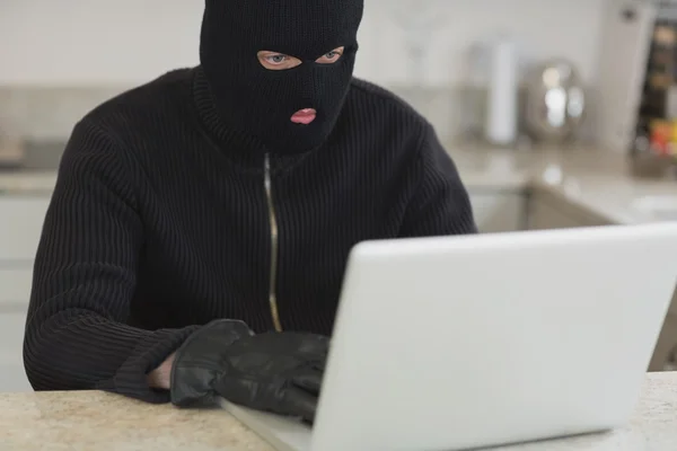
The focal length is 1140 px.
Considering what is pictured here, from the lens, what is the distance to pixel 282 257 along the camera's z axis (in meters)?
1.72

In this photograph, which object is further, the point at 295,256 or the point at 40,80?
the point at 40,80

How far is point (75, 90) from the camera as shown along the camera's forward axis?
303 cm

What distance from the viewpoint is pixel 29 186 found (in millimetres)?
2564

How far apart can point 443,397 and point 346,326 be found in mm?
142

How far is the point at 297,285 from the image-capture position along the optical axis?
5.67 ft

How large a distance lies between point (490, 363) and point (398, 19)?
223 cm

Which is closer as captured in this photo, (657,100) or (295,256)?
(295,256)

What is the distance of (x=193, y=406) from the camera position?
1.20 m

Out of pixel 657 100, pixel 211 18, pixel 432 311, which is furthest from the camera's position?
pixel 657 100

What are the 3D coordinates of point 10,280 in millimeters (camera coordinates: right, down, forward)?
(-753, 126, 2611)

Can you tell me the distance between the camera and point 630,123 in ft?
9.95

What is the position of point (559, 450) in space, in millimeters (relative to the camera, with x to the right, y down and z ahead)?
(217, 221, 1116)

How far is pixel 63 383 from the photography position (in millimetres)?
1339

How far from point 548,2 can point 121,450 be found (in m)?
2.45

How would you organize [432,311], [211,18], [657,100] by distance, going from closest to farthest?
1. [432,311]
2. [211,18]
3. [657,100]

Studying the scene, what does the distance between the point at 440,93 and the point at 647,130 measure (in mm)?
587

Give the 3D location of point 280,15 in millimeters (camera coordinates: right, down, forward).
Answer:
(-78, -281, 1517)

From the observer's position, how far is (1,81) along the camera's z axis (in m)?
3.00

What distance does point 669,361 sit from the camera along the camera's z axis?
2.30 metres

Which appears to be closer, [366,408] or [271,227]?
[366,408]

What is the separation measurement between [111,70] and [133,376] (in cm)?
194

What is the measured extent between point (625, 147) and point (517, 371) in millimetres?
2139
